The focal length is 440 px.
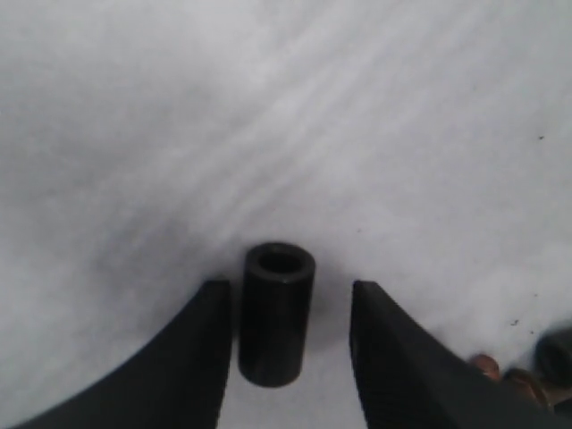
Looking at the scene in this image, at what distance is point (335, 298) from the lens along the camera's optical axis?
0.12 metres

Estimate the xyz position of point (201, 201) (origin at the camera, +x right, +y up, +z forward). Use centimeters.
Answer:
(-2.0, -0.1, 10.3)

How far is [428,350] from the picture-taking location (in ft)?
0.27

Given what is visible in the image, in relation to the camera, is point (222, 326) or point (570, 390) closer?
point (222, 326)

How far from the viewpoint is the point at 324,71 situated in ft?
0.33

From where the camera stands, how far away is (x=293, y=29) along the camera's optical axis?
94mm

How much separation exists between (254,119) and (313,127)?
0.047 feet

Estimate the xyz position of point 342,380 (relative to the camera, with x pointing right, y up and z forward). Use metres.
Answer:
(0.017, -0.058, 0.138)

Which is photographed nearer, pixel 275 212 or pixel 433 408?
pixel 433 408

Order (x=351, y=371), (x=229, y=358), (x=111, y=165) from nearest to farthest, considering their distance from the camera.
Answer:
(x=111, y=165) → (x=229, y=358) → (x=351, y=371)

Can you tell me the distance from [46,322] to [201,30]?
0.08m

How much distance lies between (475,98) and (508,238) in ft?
0.15

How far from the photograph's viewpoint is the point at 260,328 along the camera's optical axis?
0.10m

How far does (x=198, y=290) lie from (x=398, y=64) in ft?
0.24

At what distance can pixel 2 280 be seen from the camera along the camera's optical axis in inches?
3.85

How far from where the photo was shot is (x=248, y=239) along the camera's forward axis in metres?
0.11

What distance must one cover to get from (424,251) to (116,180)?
8.4 cm

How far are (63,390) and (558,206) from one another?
0.481 ft

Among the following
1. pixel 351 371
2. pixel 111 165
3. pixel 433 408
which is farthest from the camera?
pixel 351 371

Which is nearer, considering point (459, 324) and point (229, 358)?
point (229, 358)

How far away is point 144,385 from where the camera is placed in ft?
0.23

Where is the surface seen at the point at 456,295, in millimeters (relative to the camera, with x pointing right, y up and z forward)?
(52, -31, 137)

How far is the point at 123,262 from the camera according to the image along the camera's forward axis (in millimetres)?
104
